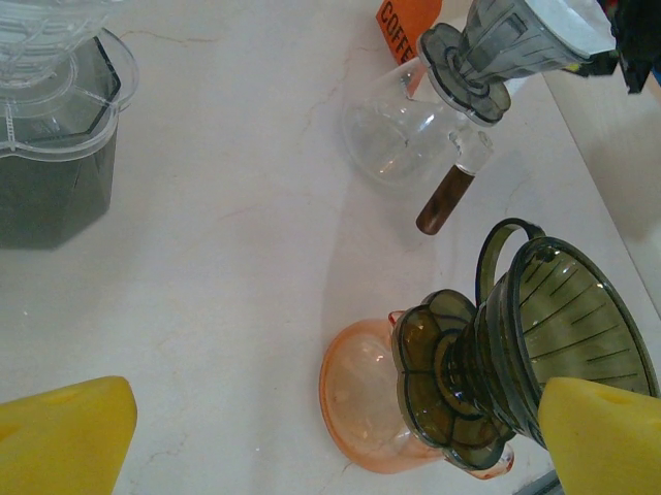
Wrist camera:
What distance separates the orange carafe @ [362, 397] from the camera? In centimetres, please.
28.9
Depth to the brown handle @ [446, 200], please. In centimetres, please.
33.3
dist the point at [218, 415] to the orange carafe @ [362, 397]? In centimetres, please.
10.1
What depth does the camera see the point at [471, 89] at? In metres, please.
0.315
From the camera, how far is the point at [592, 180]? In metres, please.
0.668
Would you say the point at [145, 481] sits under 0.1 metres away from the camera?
No.
